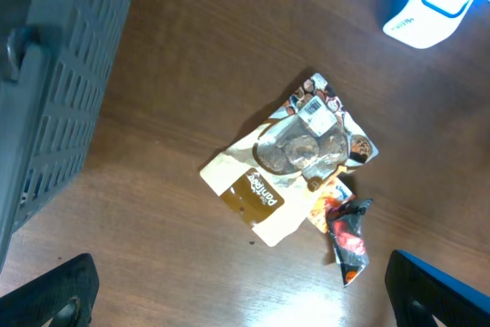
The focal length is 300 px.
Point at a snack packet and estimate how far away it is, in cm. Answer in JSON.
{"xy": [308, 144], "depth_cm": 42.8}
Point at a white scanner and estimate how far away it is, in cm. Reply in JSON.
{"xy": [426, 23], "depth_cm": 42.1}
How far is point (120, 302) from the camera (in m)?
0.420
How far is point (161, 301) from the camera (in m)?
0.433
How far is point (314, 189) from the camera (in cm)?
43.3
